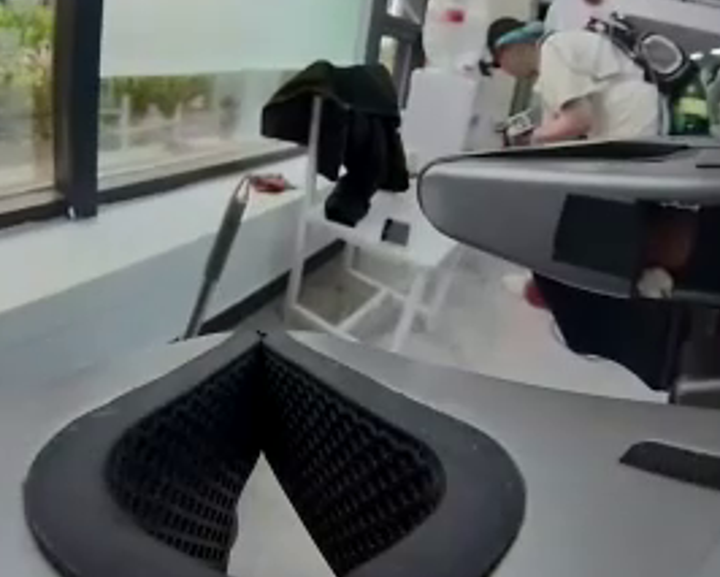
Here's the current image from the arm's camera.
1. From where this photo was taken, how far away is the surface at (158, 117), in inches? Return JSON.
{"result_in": 41.3}
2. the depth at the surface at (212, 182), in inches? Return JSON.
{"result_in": 50.0}
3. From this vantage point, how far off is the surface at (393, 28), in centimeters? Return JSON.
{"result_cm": 209.7}
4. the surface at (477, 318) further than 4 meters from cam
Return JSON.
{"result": false}
